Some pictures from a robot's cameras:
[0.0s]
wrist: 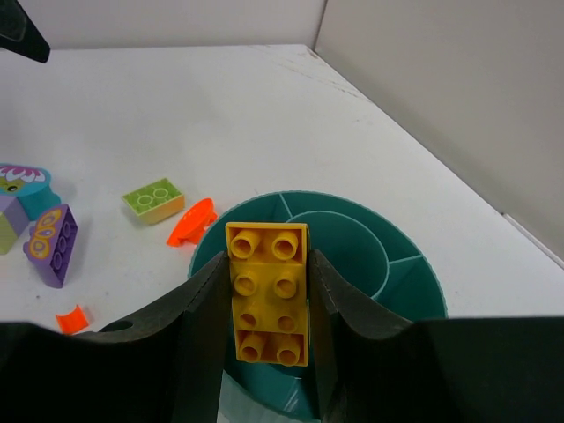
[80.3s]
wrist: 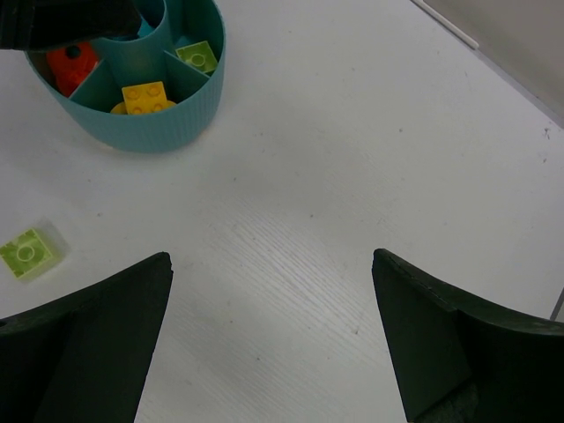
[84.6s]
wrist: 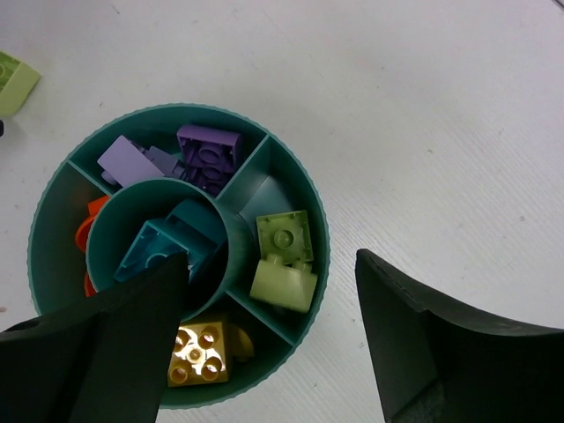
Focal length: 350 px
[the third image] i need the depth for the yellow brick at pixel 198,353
179 mm.
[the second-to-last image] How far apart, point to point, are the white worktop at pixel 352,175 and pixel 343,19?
207 mm.
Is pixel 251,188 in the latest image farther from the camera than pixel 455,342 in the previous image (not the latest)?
Yes.
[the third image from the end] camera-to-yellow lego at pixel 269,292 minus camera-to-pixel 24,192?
-155 mm.
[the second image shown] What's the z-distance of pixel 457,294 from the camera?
93 mm.
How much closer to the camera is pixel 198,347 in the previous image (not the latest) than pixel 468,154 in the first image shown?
173 mm.
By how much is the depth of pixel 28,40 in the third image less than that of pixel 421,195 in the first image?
140 mm.
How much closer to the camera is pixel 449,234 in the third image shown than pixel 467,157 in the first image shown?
226 mm.
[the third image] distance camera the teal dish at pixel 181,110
180 mm.
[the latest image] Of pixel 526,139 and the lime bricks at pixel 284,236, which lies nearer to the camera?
The lime bricks at pixel 284,236.
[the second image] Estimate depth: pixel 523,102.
457 mm.
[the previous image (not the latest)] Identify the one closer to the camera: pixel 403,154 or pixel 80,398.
Pixel 80,398.
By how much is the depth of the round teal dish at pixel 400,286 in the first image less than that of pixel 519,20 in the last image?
50 mm.
